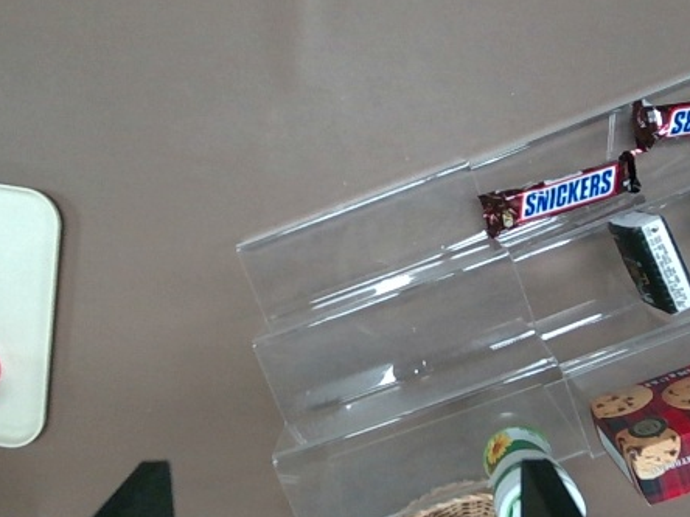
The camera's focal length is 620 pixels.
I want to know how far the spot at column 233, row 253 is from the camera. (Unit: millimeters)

approximately 595 millimeters

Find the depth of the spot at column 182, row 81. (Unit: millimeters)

approximately 579 millimeters

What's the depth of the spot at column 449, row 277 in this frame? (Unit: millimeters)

approximately 550 millimeters

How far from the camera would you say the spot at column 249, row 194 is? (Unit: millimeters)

approximately 587 millimeters

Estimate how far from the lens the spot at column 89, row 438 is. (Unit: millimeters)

approximately 633 millimeters

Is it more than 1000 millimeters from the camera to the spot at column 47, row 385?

nope

